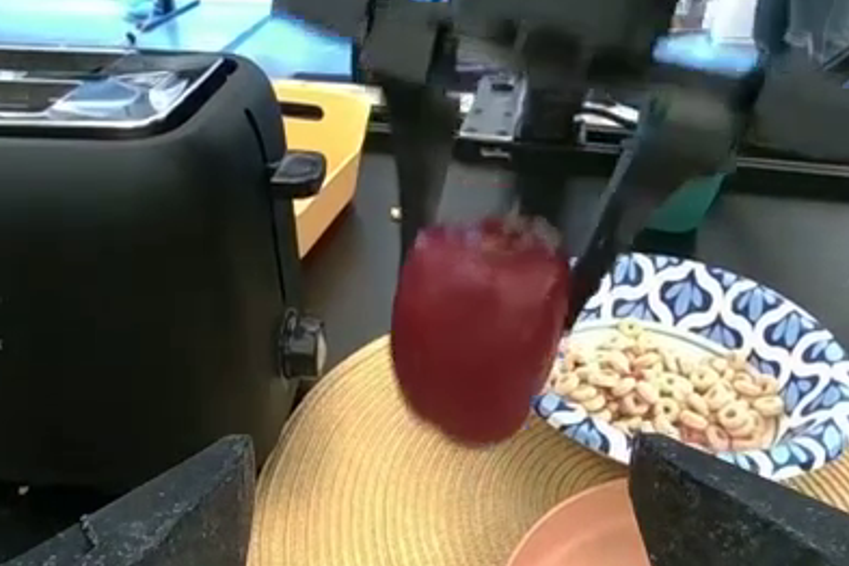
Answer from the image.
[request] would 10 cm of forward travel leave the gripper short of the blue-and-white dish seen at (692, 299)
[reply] yes
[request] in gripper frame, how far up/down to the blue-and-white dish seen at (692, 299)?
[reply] down by 6.3 cm
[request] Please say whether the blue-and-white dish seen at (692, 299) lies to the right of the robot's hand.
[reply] yes
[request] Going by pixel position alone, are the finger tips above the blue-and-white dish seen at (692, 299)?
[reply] no
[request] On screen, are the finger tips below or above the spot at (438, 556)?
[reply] above
